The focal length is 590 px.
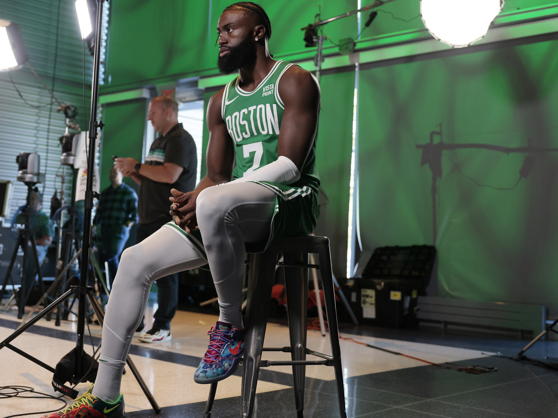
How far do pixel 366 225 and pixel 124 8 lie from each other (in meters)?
5.48

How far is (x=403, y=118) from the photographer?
6535 mm

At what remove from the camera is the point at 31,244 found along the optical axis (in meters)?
5.18

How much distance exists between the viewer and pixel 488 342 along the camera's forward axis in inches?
199

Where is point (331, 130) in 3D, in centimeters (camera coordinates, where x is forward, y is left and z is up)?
(700, -61, 92)

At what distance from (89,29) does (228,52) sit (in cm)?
100

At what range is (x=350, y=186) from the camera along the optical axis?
6.81 m

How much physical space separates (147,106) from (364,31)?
11.9 feet

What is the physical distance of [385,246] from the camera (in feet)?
21.6

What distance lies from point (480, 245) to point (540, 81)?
5.39 ft

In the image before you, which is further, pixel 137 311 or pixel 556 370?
pixel 556 370

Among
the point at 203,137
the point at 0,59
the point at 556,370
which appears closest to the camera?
the point at 556,370

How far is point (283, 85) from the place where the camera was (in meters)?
1.96

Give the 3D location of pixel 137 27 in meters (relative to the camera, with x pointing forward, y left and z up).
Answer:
(9.08, 2.19, 2.83)

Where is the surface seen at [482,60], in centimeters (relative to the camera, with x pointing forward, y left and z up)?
(605, -202, 148)

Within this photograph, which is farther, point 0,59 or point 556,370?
point 0,59

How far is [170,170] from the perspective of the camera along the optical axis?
3878 mm

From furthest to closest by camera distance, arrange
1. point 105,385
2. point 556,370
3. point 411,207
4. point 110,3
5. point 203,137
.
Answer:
point 110,3 → point 203,137 → point 411,207 → point 556,370 → point 105,385

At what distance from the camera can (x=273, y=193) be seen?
5.95 feet

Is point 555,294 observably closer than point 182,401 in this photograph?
No

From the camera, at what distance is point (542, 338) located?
5.39 metres

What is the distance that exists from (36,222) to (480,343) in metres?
4.59

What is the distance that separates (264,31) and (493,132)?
14.5ft
